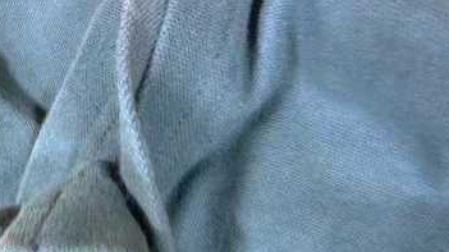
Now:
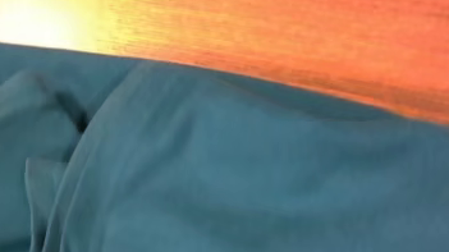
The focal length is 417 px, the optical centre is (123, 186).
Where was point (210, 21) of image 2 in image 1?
out of view
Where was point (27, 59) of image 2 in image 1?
out of view
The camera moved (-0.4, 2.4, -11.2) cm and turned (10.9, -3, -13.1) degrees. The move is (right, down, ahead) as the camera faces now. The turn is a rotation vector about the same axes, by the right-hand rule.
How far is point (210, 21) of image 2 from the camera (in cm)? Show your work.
Match in image 1: out of view, so can't triangulate
Depth by eye: about 26.4 cm
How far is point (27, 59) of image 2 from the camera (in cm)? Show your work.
Match in image 1: out of view, so can't triangulate
Depth by eye: about 30.8 cm
